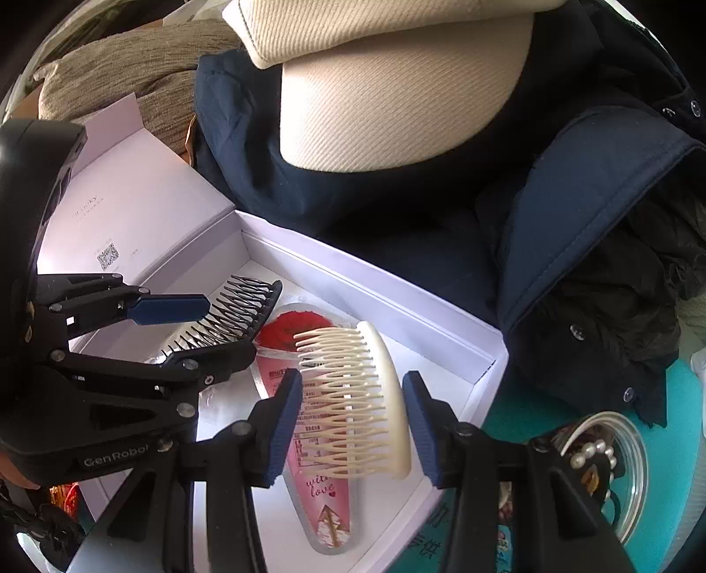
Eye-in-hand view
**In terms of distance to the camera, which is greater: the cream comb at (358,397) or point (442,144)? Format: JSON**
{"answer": "cream comb at (358,397)"}

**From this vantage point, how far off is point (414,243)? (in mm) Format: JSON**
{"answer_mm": 163}

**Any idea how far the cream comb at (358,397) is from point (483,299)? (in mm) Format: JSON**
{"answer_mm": 87}

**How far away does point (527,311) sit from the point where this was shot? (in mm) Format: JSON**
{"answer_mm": 92}

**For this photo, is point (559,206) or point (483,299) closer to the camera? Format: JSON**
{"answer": "point (559,206)"}

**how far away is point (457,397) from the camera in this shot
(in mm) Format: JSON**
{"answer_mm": 157}

